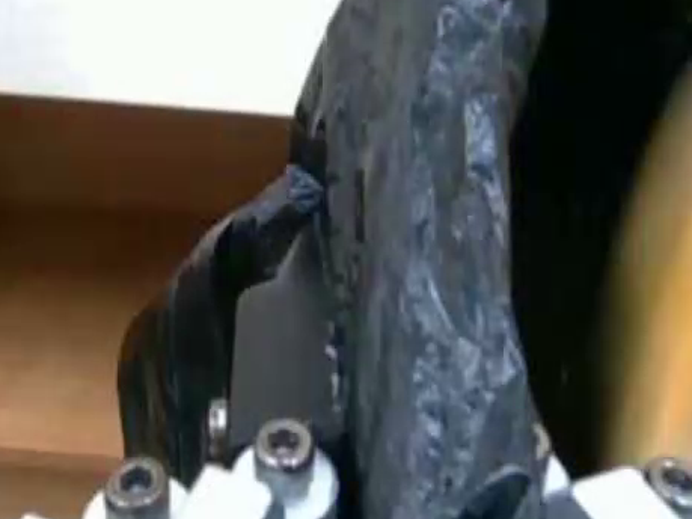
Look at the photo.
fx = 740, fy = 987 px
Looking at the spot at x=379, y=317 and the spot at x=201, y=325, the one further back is the spot at x=201, y=325.
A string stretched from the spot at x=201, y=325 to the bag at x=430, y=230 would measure 6.2 cm.
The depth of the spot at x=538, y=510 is 8.7 cm.
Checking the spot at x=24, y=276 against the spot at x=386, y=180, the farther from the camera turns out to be the spot at x=24, y=276.
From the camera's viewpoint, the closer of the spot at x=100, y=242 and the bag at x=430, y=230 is the bag at x=430, y=230.
